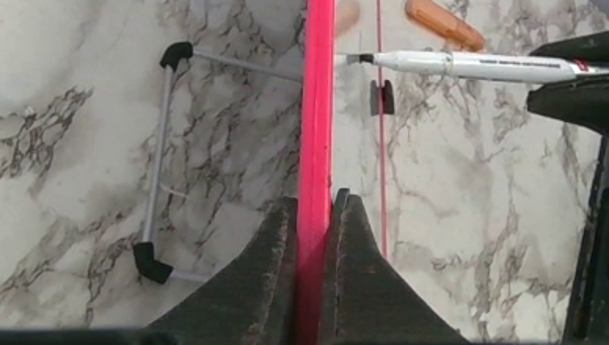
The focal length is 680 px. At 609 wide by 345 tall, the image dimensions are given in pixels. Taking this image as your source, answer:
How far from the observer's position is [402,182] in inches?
19.69

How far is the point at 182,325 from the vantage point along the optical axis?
0.265 feet

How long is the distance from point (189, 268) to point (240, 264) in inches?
11.46

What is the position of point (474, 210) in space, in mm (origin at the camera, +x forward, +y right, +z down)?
(529, 134, 30)

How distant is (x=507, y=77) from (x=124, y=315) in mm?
227

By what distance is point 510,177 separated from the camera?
0.571 metres

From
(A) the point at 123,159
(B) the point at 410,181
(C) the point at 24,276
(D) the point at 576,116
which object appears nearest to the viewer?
(D) the point at 576,116

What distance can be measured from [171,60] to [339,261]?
352mm

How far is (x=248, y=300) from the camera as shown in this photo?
0.089 meters

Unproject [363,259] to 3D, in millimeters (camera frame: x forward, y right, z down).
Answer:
(104, 9, 13)

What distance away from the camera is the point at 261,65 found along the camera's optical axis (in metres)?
0.471

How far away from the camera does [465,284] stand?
0.492 meters

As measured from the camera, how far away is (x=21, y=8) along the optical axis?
15.61 inches

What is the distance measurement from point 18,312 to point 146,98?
144mm

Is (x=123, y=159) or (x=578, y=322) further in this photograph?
(x=578, y=322)

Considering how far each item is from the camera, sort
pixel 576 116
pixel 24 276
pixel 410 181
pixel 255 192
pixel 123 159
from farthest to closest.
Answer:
pixel 410 181, pixel 255 192, pixel 123 159, pixel 24 276, pixel 576 116

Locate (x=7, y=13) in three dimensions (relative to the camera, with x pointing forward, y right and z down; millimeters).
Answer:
(391, -168, -91)

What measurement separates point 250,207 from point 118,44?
129 millimetres

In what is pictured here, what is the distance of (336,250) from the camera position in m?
0.109

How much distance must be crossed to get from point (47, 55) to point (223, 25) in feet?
0.408

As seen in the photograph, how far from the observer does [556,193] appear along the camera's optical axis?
0.593 metres

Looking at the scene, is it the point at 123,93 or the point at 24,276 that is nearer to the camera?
the point at 24,276

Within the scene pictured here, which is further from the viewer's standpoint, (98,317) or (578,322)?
(578,322)
